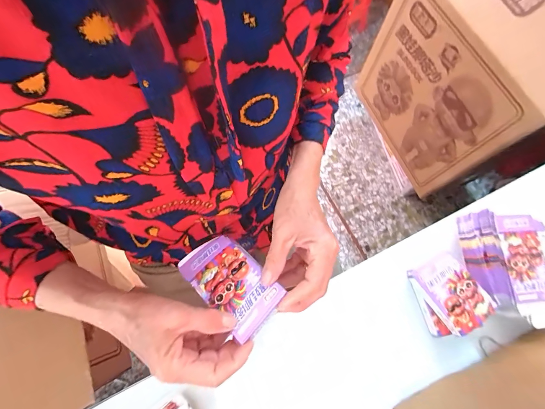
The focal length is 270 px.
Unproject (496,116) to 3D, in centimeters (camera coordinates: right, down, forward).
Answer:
(51.1, -20.2, 62.7)

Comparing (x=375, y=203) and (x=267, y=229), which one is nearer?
(x=267, y=229)

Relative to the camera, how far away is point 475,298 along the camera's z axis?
1.186ft

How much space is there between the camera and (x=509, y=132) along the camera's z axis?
24.16 inches

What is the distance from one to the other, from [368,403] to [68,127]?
1.546ft

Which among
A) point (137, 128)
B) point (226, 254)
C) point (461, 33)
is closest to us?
point (137, 128)

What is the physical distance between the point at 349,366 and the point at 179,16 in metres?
0.470

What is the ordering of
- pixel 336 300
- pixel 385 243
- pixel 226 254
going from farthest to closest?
pixel 385 243
pixel 336 300
pixel 226 254

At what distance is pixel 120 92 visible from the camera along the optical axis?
188 millimetres

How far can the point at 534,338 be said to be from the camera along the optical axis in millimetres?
363

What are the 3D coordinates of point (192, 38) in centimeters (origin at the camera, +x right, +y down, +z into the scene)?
(-5.5, -11.4, 18.4)

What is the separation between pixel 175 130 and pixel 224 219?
0.525ft

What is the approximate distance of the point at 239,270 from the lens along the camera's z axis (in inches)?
11.86

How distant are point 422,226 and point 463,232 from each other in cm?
72.2

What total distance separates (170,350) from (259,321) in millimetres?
82

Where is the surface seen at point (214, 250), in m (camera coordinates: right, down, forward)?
(-0.069, 0.054, 0.324)

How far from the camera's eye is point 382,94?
959mm

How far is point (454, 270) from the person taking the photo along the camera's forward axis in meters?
0.374

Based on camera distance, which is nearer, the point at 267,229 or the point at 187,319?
the point at 187,319

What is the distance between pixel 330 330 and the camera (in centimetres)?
44.8

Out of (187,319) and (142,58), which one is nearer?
(142,58)

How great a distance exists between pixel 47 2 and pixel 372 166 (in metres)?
1.181

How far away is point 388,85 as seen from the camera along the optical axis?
0.922 metres
